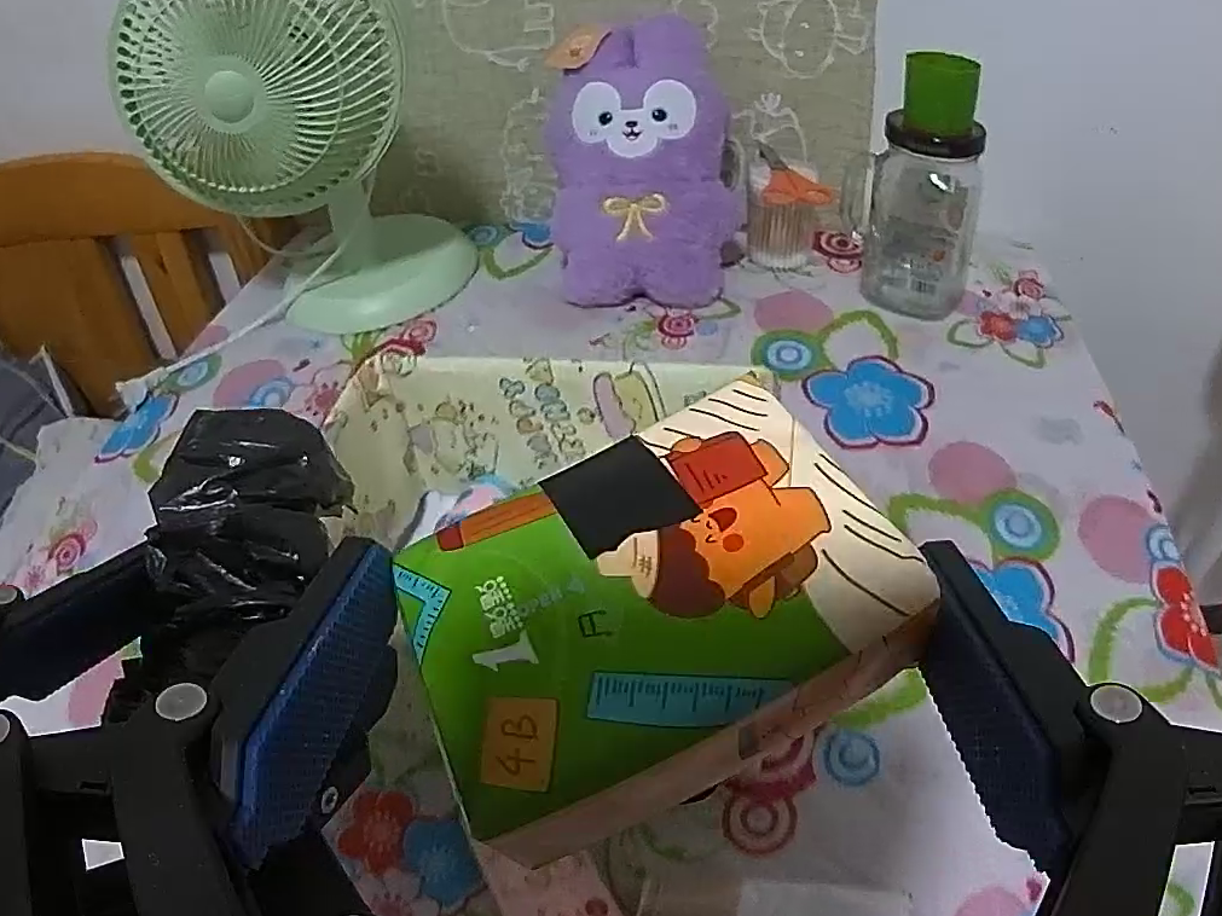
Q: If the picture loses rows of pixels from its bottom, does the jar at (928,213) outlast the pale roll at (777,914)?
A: yes
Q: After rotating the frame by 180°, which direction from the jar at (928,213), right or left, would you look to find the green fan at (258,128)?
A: right
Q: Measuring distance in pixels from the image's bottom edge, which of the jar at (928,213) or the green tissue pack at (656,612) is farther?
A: the jar
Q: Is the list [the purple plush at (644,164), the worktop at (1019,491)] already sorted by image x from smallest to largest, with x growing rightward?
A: yes
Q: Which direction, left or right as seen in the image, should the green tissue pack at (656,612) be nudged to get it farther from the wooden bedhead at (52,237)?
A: right
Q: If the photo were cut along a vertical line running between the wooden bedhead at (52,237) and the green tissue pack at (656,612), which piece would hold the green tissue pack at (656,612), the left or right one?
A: right
